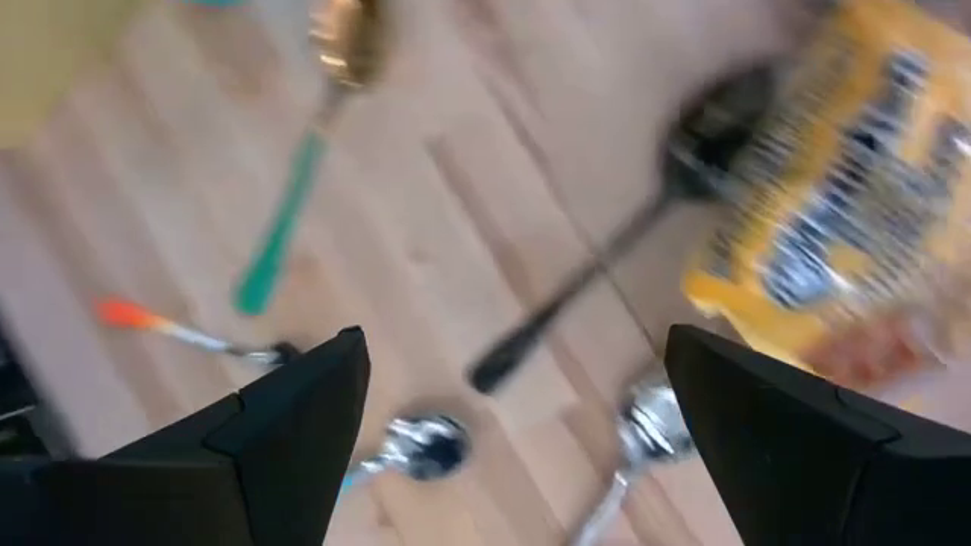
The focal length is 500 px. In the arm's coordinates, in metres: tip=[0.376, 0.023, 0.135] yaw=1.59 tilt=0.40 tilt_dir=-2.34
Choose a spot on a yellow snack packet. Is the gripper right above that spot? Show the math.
Yellow snack packet: at (842, 213)
Spot straight below the gripper: (586, 286)
Gap right in the image ≈ 0.091 m
Gap up in the image ≈ 0.033 m
Image right, in the arm's axes = (cos(yaw), sin(yaw)) = (cos(1.59), sin(1.59)) = (-0.019, 1.000)
Image up, in the arm's axes = (-sin(yaw), cos(yaw)) = (-1.000, -0.019)
Move = gap right * image right + gap up * image up = 0.091 * (-0.019, 1.000) + 0.033 * (-1.000, -0.019) = (-0.035, 0.090) m
Goal = tip + move = (0.376, 0.023) + (-0.035, 0.090) = (0.341, 0.113) m
Distance to move = sqrt((-0.035)^2 + 0.090^2) = 0.097 m
Lined up (within 0.02 m)? 0.097 >= 0.02, so no
